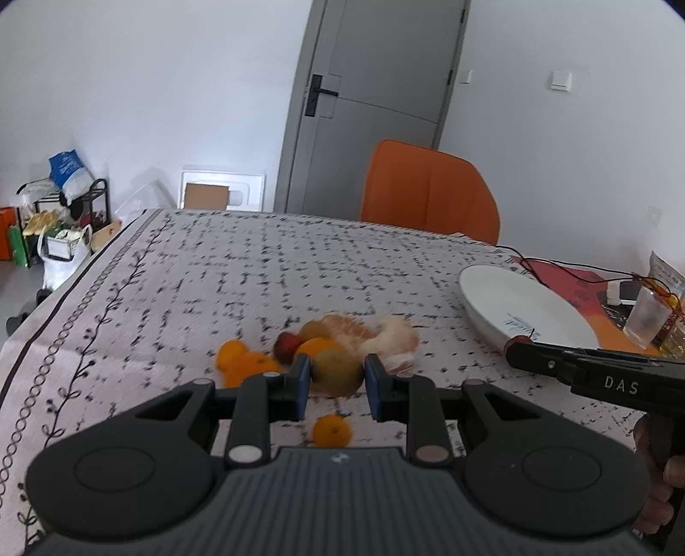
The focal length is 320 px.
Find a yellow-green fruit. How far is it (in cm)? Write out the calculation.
Location: (315, 329)
Opposite edges: (298, 332), (327, 328)
Apparent size = √((327 − 298)² + (332 − 328)²) = 29 px
True size ≈ 2.4 cm
Depth = focal length × true size ÷ apparent size = 320 × 2.4 ÷ 29 = 26.5 cm
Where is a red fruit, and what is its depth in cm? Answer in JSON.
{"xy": [286, 344], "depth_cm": 23.4}
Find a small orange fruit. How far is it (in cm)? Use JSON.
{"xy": [234, 348], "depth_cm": 21.8}
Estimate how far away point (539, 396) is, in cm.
25.6
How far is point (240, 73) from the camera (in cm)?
129.3
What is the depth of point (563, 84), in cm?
78.6
